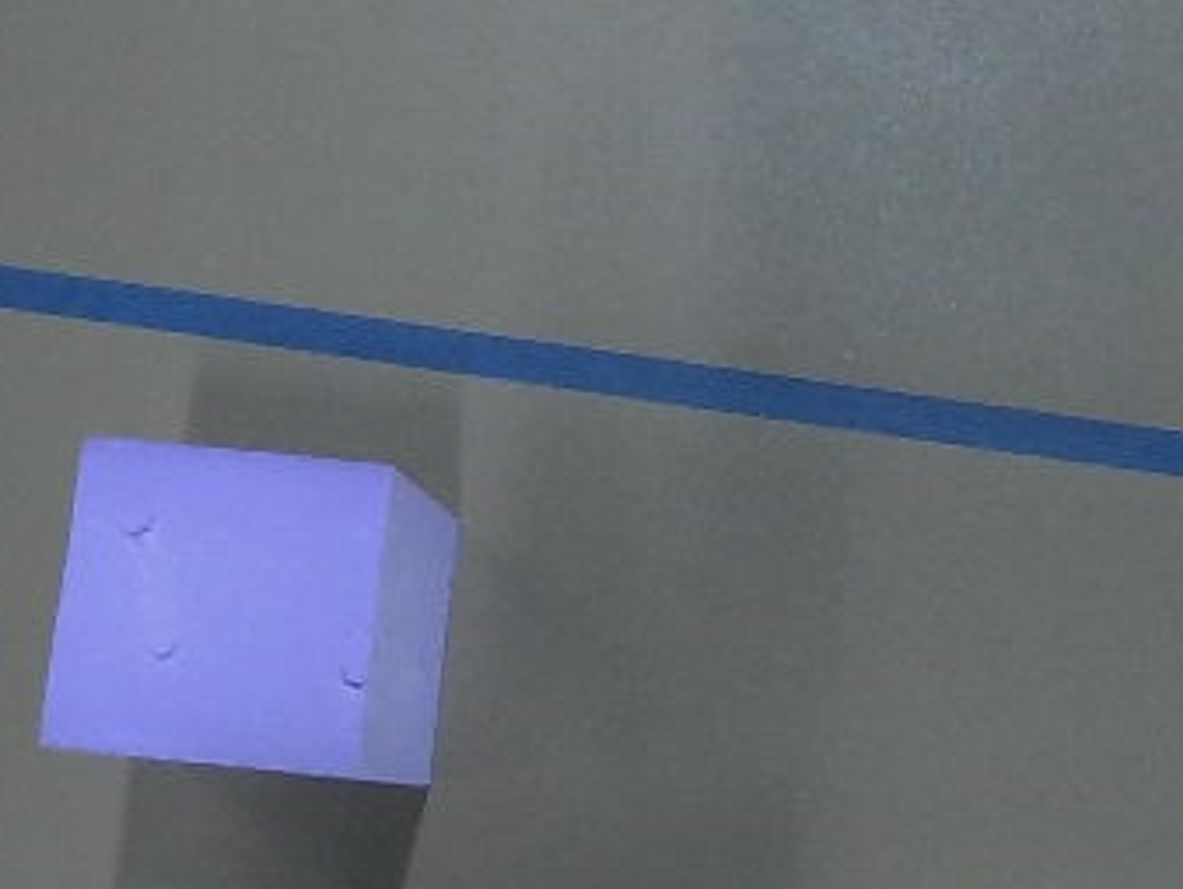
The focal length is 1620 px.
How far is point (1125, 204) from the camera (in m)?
0.37
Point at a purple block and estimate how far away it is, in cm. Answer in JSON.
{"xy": [253, 610], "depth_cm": 30.6}
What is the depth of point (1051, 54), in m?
0.37
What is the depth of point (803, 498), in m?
0.36
